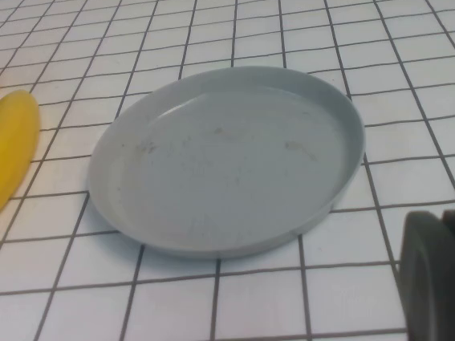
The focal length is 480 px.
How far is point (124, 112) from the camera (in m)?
0.368
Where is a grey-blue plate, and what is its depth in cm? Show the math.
Pixel: (229, 160)
Opposite edges: (89, 168), (362, 157)
Size in pixels = sqrt((362 - 89)^2 + (168 - 157)^2) = 273 px
Actual size: about 18.3 cm
Distance = focal length * actual size / size in pixels = 480 * 18.3 / 273 = 32.2 cm
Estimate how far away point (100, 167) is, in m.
0.336
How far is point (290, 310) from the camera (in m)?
0.251
